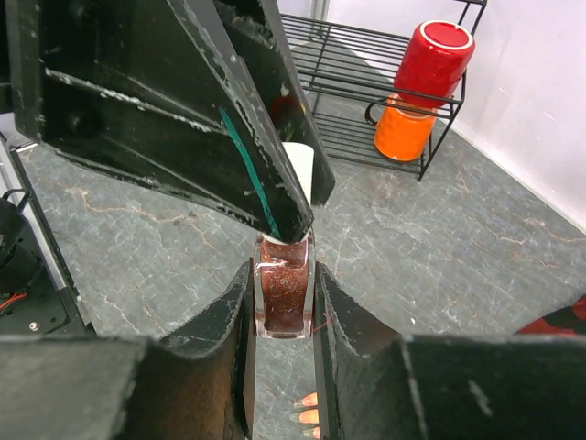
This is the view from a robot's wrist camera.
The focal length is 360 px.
distance from camera to the spot at (121, 69) (cm)	10.0
the spot at (153, 63) distance from lens (cm)	9.6
distance camera to the spot at (450, 199) (cm)	60.5
point-to-point distance the spot at (450, 199)–the spot at (241, 322) (cm)	58.6
